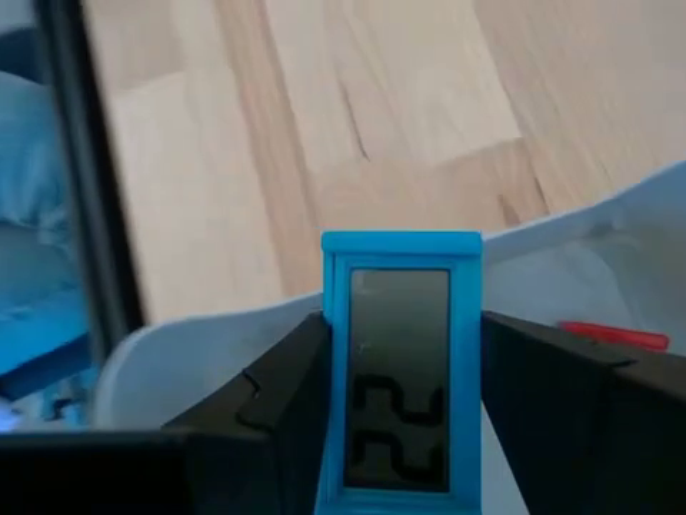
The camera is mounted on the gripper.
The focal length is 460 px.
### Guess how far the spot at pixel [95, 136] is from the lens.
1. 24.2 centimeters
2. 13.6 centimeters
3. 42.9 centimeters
1

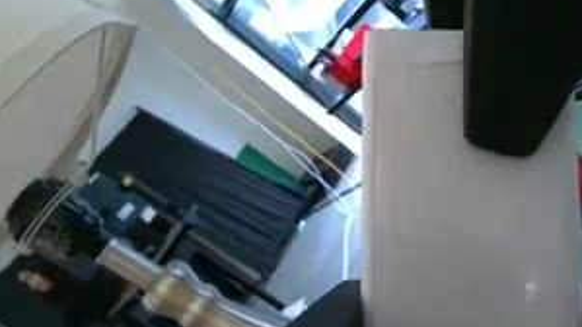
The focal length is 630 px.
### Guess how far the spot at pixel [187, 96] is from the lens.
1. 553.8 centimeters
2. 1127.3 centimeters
1

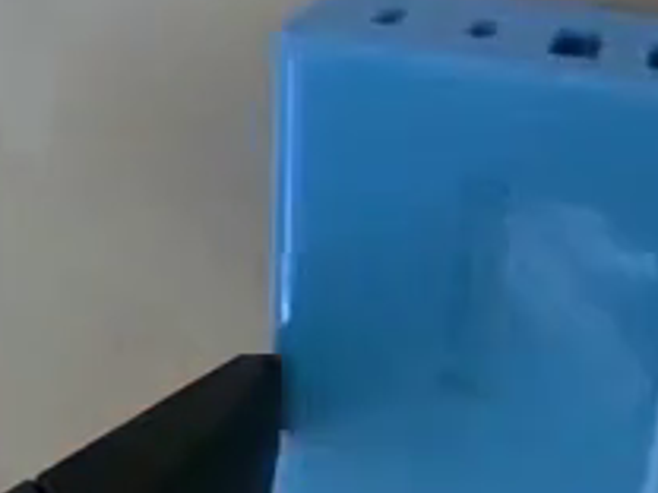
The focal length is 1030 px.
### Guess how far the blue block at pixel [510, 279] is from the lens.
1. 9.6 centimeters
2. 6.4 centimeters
1

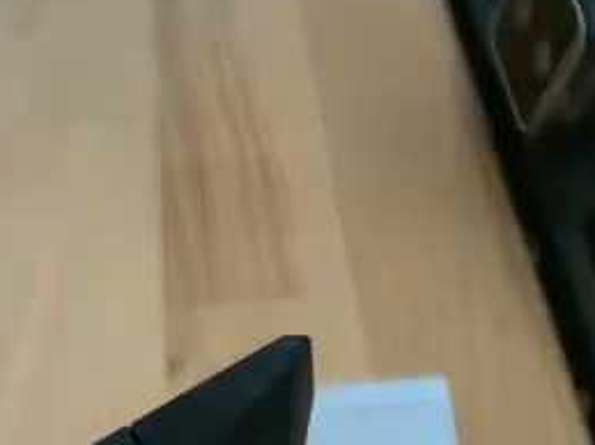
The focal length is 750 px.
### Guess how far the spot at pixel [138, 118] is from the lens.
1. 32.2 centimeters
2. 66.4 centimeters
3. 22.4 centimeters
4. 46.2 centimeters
3

